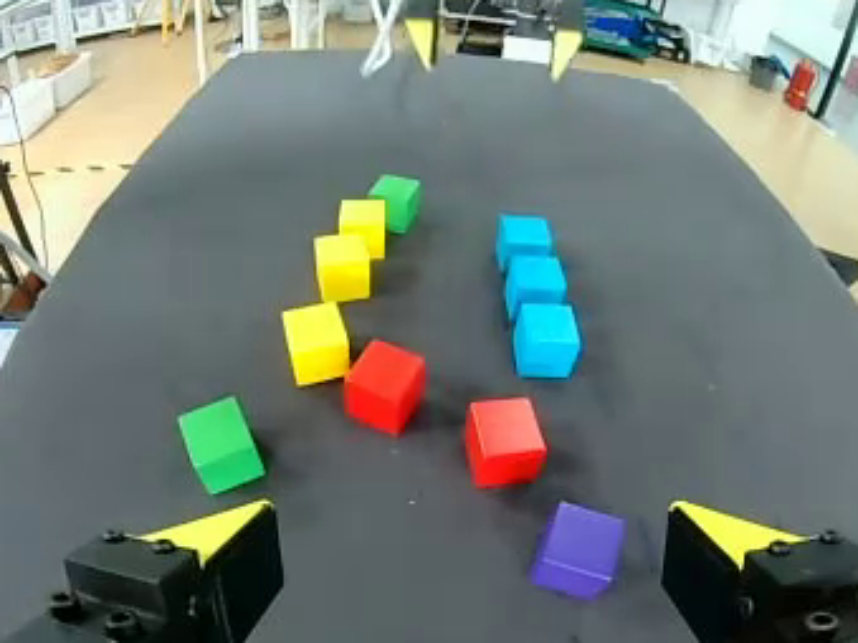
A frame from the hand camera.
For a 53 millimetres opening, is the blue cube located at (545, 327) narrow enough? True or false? True
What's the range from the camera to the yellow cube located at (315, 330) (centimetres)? Roughly 26.5 centimetres from the viewpoint.
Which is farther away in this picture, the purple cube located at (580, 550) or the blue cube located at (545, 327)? The blue cube is the more distant one.
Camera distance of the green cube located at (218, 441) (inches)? Close to 8.2 inches.
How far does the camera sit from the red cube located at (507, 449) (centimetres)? Close to 23.2 centimetres.
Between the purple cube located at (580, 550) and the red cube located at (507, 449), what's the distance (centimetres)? Around 5.6 centimetres.
